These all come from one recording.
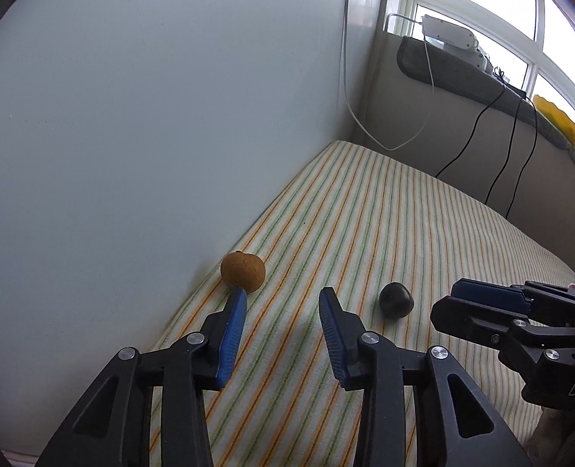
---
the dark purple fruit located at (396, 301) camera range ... 0.131 metres
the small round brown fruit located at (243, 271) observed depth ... 0.132 metres
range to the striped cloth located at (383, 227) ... 0.194 metres
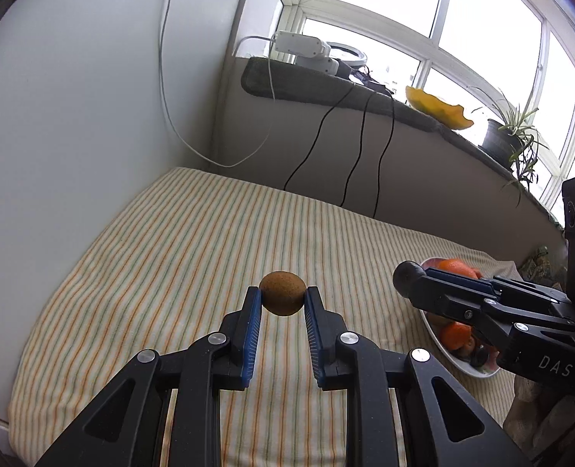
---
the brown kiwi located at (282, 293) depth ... 0.116 metres
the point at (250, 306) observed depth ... 0.100 metres
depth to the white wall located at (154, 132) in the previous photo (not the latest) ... 0.069 metres
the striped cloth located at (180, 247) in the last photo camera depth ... 0.228 metres
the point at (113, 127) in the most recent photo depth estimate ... 0.181 metres
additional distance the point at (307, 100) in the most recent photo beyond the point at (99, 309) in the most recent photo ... 0.265 metres
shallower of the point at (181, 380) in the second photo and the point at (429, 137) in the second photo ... the point at (181, 380) in the second photo
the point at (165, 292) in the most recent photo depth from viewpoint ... 0.186 metres
